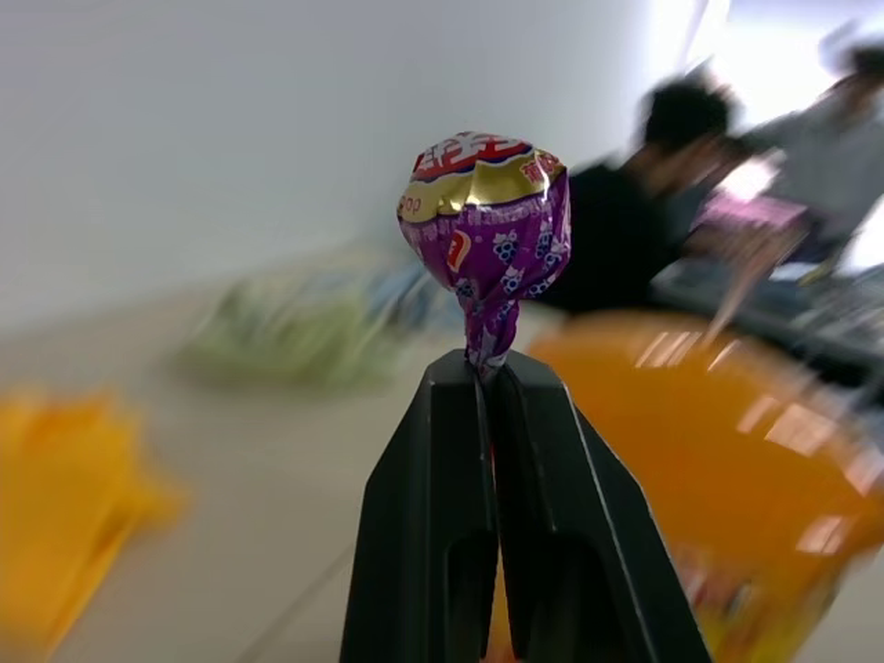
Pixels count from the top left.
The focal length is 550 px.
**Tell me if the purple lollipop is wider than 6 cm. Return JSON.**
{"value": false}

